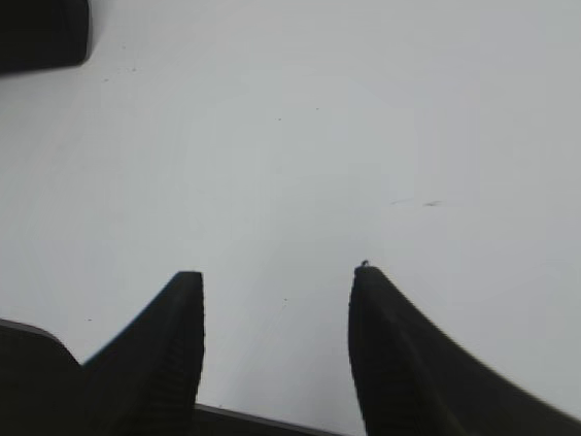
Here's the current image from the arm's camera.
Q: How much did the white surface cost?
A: I can't tell its price from a photo.
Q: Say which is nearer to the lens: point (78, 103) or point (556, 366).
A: Point (556, 366).
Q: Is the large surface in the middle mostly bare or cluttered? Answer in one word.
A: Bare
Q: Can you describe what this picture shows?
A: Two dark gripper fingers reach in from the bottom over a mostly empty pale surface with a few small marks, and part of a black object shows in the top left corner.
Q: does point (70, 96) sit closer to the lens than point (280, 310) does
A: Nope.
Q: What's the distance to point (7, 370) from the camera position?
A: About 30.1cm.
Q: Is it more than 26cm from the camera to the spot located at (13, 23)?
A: Yep.
